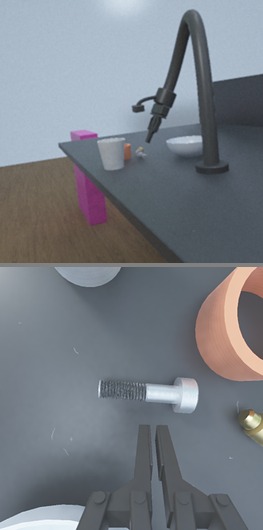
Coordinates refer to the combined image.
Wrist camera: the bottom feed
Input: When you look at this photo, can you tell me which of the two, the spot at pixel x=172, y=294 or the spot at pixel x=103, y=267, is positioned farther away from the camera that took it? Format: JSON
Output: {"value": "spot at pixel x=172, y=294"}
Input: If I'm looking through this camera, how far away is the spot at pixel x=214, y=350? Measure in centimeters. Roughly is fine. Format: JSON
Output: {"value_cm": 15}
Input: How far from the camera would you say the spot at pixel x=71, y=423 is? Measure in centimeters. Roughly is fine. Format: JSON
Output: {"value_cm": 17}
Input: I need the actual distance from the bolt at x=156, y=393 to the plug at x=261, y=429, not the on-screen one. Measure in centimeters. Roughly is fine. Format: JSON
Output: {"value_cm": 10}
